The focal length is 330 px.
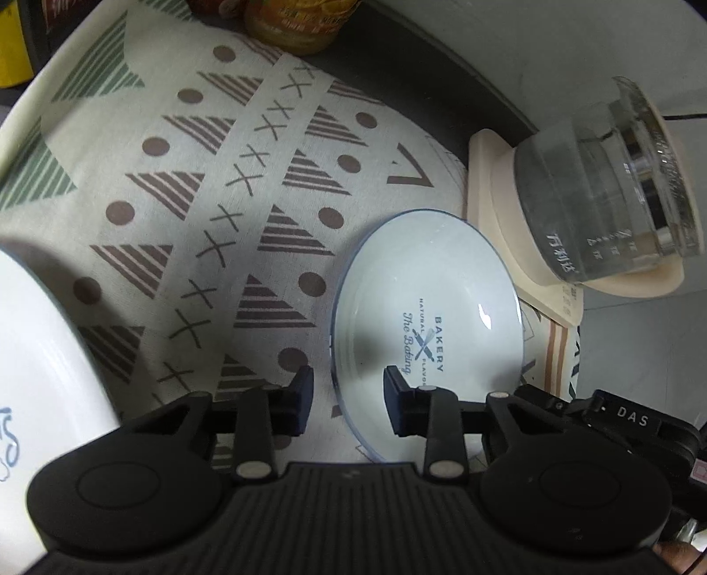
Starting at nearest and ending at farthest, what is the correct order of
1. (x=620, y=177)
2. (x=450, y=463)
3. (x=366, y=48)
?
(x=450, y=463), (x=620, y=177), (x=366, y=48)

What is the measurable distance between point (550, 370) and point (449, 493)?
34.4cm

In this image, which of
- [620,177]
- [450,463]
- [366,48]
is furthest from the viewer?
[366,48]

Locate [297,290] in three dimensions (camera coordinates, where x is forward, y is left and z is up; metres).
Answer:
(0.189, 0.030, 0.003)

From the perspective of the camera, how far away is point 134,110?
0.487 feet

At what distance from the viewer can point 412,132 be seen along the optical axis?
249mm

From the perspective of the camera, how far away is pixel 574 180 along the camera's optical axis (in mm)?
189

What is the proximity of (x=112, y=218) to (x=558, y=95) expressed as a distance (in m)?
0.41

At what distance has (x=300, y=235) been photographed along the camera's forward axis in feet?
0.64

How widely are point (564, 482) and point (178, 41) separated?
0.30 meters

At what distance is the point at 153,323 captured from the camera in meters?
0.15

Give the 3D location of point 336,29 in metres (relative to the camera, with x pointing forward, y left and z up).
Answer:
(0.196, 0.011, 0.209)

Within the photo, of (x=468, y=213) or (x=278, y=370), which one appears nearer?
(x=278, y=370)

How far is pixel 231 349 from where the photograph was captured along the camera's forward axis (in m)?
0.17

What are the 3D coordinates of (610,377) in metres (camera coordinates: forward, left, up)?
(0.695, -0.741, -0.233)

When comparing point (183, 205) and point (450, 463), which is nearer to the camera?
point (450, 463)

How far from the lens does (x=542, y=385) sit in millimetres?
305

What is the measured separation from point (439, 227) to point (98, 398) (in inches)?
8.51

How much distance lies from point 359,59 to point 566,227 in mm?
220

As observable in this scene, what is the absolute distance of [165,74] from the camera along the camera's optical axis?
158mm

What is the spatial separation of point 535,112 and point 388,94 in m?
0.19

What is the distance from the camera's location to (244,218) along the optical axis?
17.8cm

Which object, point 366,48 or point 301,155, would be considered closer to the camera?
point 301,155
